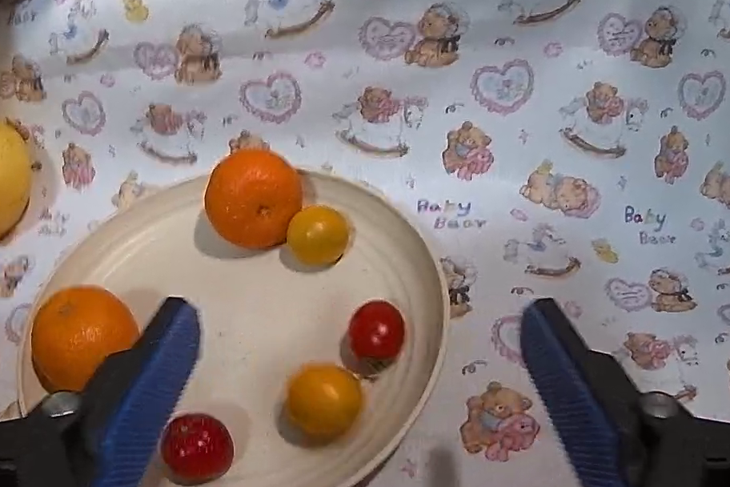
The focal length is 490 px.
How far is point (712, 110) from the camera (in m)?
0.250
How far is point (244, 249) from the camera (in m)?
0.253
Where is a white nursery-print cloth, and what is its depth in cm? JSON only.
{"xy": [581, 113], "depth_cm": 26.4}
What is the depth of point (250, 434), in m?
0.168
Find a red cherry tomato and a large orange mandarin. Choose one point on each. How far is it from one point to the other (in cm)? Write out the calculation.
Red cherry tomato: pixel (198, 449), depth: about 14.5 cm
Large orange mandarin: pixel (256, 189), depth: about 23.1 cm
Gap across the image: about 8.9 cm
Depth gap = 23.1 - 14.5 = 8.6 cm
Straight-line distance = sqrt(gap across the image^2 + depth gap^2) = sqrt(8.9^2 + 8.6^2) = 12.4 cm
